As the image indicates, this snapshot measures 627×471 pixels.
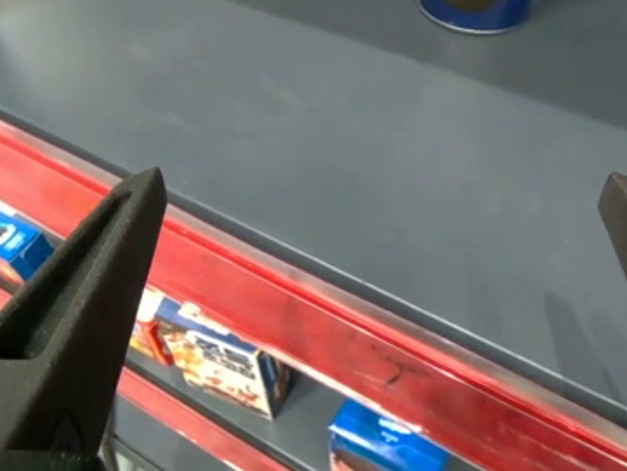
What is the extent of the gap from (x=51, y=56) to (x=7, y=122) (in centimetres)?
5.0

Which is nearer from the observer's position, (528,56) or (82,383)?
(82,383)

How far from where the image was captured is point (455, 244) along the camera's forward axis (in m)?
0.252

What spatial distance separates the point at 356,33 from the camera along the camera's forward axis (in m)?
0.324

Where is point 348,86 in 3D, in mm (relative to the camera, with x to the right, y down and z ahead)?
(19, -81, 304)

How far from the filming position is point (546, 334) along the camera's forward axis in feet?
0.710

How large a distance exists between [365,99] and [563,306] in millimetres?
144

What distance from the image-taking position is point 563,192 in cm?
26.6

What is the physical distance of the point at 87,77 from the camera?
32.1 centimetres

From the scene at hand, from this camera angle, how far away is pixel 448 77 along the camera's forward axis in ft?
0.998

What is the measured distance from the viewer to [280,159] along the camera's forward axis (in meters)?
0.282

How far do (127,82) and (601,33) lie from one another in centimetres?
27.4

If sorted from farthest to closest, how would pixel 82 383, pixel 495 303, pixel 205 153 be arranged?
pixel 205 153, pixel 495 303, pixel 82 383

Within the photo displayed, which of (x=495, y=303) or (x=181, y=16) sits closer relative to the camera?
(x=495, y=303)

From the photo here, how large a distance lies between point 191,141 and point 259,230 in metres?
0.065

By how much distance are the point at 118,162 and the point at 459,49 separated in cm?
19.4

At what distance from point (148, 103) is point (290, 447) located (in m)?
0.373

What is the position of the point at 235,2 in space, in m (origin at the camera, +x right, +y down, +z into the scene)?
(-0.048, -0.144, 0.346)

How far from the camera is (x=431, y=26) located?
0.325 meters

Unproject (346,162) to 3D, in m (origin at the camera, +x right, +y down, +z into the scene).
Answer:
(0.017, -0.036, 0.278)

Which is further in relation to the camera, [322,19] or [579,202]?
[322,19]

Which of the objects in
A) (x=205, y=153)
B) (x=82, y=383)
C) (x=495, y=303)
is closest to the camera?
(x=82, y=383)

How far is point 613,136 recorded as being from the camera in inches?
11.05
